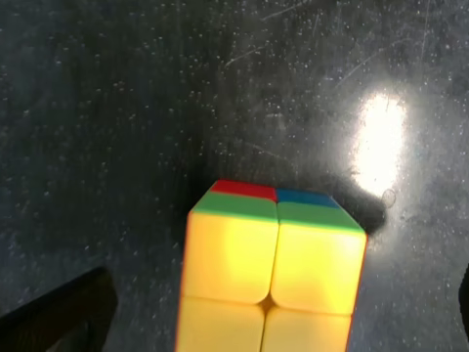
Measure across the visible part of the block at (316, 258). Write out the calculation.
Actual size ≈ 2.4 cm
Opposite edges: (275, 255), (362, 262)
Apparent size = sqrt((362 - 275)^2 + (262 - 255)^2) = 87 px
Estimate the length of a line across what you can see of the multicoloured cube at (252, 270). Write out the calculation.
Actual size ≈ 4.9 cm
Opposite edges: (184, 264), (358, 281)
Apparent size = sqrt((358 - 184)^2 + (281 - 264)^2) = 175 px
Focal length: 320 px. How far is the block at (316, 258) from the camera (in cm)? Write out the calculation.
Depth = focal length * actual size / apparent size = 320 * 2.4 / 87 = 8.8 cm
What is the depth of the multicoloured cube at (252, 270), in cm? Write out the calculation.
Depth = focal length * actual size / apparent size = 320 * 4.9 / 175 = 9.0 cm
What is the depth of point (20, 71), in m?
0.132
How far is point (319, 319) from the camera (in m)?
0.092
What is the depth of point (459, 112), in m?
0.133
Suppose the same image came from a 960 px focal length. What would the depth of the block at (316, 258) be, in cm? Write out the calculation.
Depth = focal length * actual size / apparent size = 960 * 2.4 / 87 = 26.5 cm
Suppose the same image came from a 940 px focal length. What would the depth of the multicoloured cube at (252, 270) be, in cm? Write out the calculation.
Depth = focal length * actual size / apparent size = 940 * 4.9 / 175 = 26.3 cm
